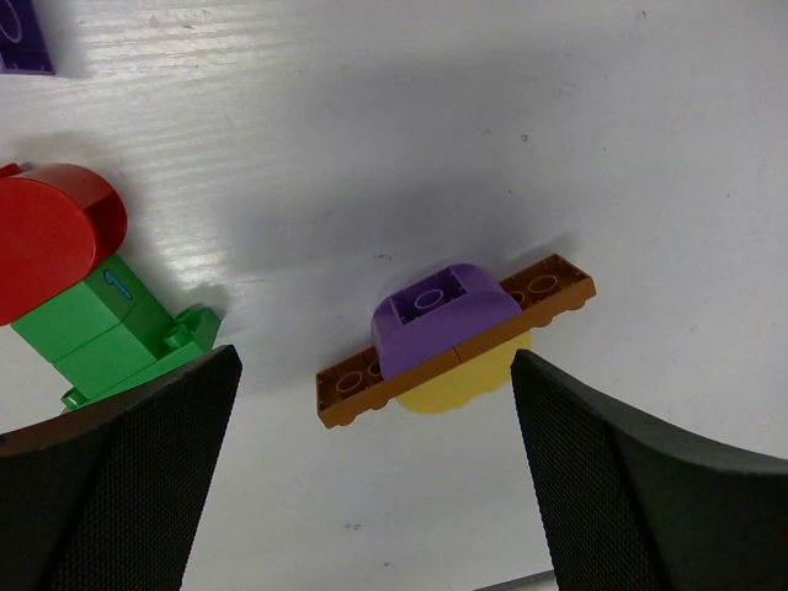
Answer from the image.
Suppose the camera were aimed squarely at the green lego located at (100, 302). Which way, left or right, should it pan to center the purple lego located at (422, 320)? right
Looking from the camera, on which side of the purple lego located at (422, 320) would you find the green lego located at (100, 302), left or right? left
